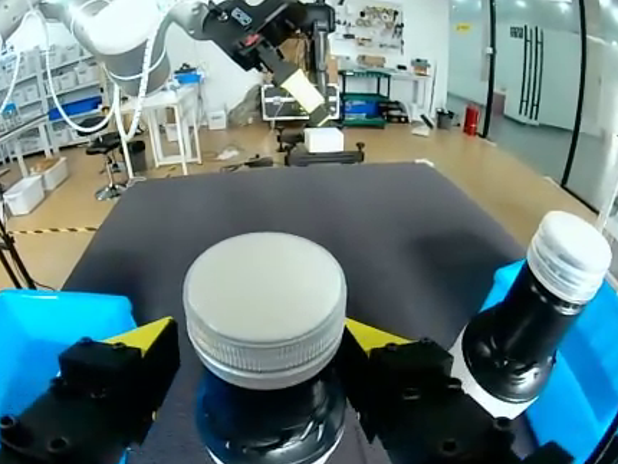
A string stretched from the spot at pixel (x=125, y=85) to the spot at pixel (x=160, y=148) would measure 248 cm.
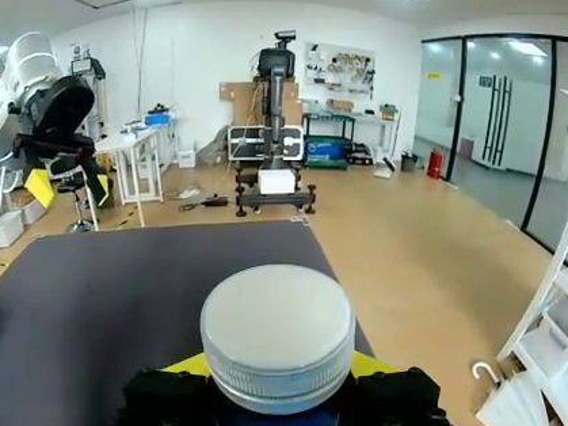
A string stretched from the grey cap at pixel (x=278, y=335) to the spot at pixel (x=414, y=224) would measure 258 cm.
